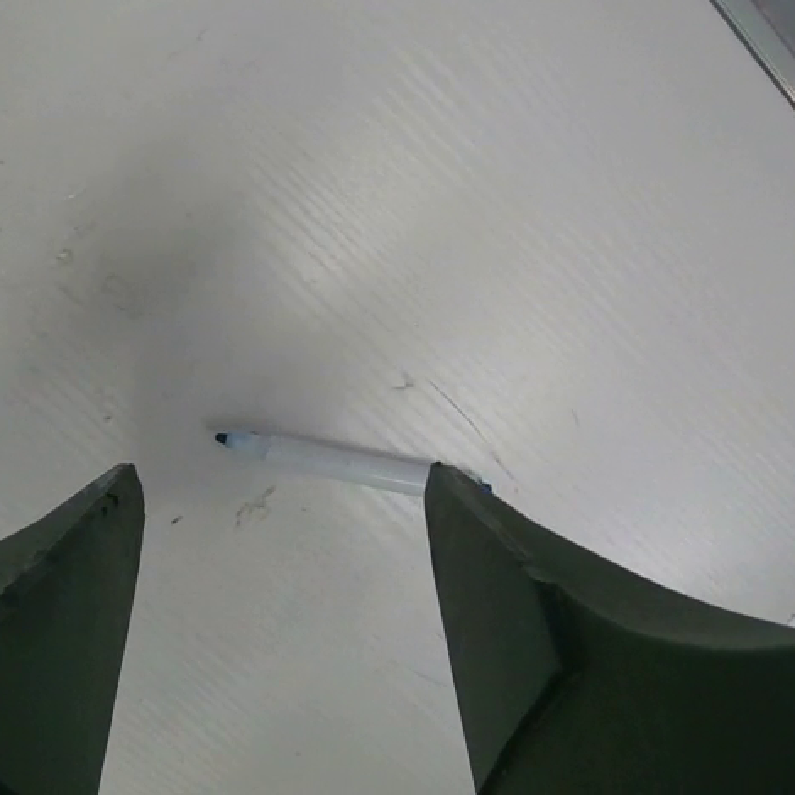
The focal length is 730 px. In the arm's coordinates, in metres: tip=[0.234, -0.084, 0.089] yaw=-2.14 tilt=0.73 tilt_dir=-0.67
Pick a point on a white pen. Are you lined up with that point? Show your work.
White pen: at (344, 464)
Spot straight below the gripper: (269, 414)
Error right in the picture ≈ 0.023 m
Error up in the picture ≈ -0.016 m
Picture right, in the arm's axes = (cos(yaw), sin(yaw)) = (cos(-2.14), sin(-2.14)) = (-0.539, -0.842)
Picture up, in the arm's axes = (-sin(yaw), cos(yaw)) = (0.842, -0.539)
Move = error right · picture right + error up · picture up = 0.023 · (-0.539, -0.842) + (-0.016) · (0.842, -0.539) = (-0.026, -0.011) m
New position = tip + move = (0.234, -0.084) + (-0.026, -0.011) = (0.208, -0.095) m
Distance to move = √((-0.026)² + (-0.011)²) = 0.028 m
Lined up (within 0.02 m)? 0.028 ≥ 0.02, so no
